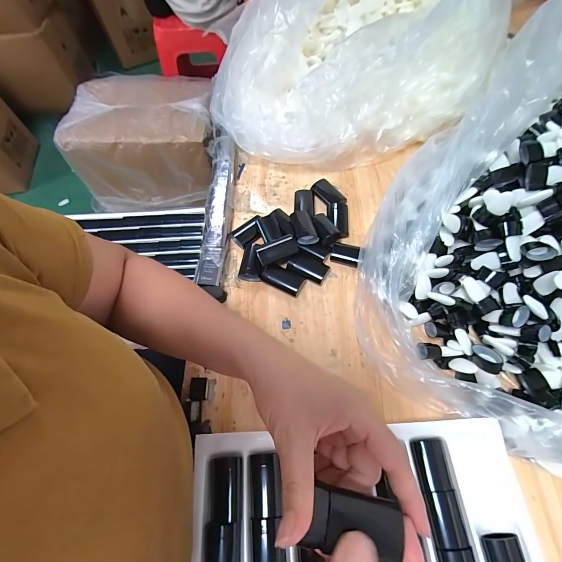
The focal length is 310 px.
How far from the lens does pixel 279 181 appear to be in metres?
0.57

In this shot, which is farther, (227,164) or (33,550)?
(227,164)

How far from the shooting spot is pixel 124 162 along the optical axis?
1147 millimetres

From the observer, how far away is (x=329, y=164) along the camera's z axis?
56.5 cm

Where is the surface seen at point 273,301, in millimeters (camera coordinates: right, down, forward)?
(-12, 29, 452)

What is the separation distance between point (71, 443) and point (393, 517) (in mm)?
192

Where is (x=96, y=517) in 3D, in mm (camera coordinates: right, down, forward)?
(-97, 125, 164)

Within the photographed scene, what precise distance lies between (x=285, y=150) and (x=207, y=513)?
50.1 centimetres

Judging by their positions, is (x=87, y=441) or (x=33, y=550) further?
(x=87, y=441)

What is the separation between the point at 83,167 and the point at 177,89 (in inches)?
18.98

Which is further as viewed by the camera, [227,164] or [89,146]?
[89,146]

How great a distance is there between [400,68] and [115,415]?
595 millimetres

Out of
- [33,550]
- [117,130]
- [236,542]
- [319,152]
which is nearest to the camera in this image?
[33,550]

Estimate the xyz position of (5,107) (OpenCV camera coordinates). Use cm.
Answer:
(-131.3, -82.9, 148.6)

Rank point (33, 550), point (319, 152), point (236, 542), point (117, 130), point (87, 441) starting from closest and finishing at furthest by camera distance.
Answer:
1. point (33, 550)
2. point (87, 441)
3. point (236, 542)
4. point (319, 152)
5. point (117, 130)

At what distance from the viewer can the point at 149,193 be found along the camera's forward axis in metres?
1.28

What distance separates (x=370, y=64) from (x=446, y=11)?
0.19 metres

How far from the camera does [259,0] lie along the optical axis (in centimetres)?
62.9

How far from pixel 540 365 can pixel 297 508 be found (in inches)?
13.31

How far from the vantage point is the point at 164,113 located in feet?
3.69

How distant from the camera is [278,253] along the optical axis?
45.9cm

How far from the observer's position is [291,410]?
206mm

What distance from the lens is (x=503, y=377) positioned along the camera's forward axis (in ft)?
1.28
